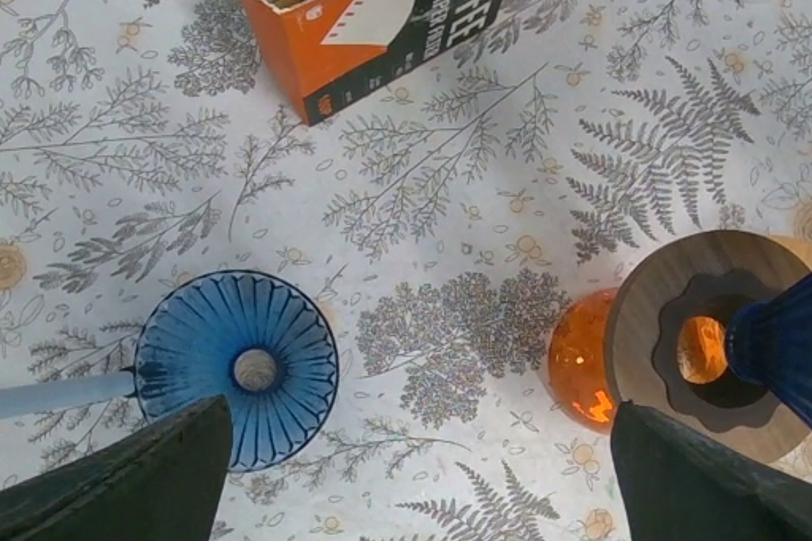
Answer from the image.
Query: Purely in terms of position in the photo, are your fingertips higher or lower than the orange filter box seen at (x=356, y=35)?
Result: Lower
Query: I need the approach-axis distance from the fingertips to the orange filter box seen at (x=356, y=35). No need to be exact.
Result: 24 cm
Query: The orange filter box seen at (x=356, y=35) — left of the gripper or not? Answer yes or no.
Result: Yes
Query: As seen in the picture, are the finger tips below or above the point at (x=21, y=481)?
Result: Above
